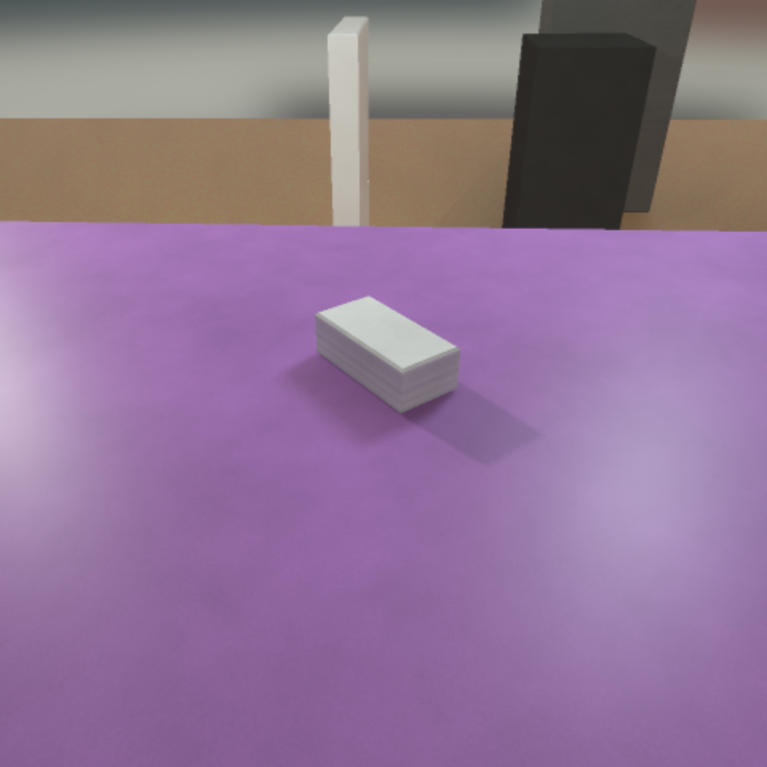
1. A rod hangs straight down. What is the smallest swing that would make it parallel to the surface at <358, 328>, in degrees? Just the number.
89
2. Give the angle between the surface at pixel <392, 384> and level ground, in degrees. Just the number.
90
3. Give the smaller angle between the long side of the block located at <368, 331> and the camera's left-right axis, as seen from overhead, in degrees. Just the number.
52
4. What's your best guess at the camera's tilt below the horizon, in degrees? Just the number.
33
